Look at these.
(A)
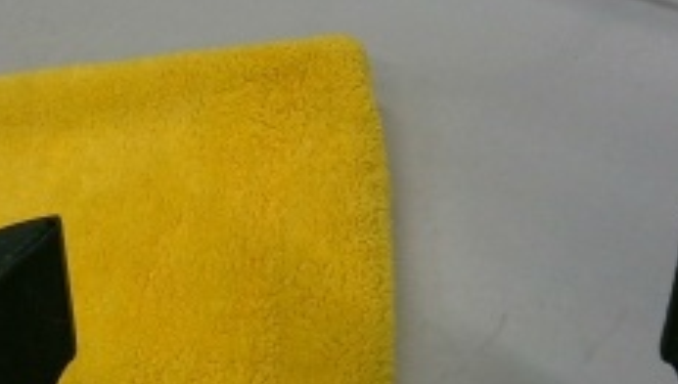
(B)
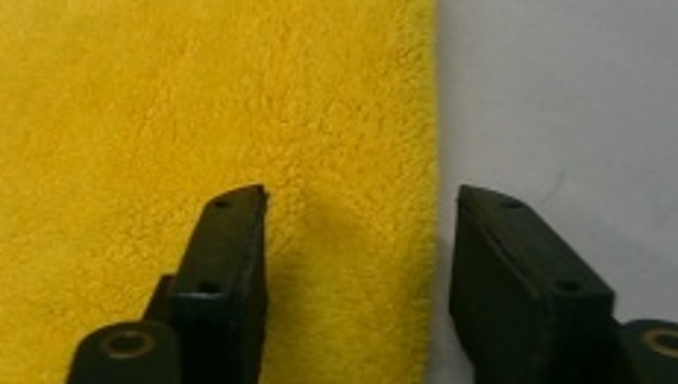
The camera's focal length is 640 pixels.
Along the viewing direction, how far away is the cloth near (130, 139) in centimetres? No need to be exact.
About 11 cm from the camera.

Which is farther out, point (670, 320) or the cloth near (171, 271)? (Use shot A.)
That would be the cloth near (171, 271).

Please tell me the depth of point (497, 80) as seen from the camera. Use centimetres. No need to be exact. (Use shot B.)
Somewhere near 14 cm.

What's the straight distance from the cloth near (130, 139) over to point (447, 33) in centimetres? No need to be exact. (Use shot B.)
It's about 7 cm.

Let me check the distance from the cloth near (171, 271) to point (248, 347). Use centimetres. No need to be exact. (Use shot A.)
3 cm

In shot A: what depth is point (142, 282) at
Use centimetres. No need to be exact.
Depth: 15 cm.

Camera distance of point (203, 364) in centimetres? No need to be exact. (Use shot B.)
It's about 7 cm away.

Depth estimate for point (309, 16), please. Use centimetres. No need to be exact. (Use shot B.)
The camera is 13 cm from point (309, 16).

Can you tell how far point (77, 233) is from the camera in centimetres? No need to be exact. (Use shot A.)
Depth: 16 cm.

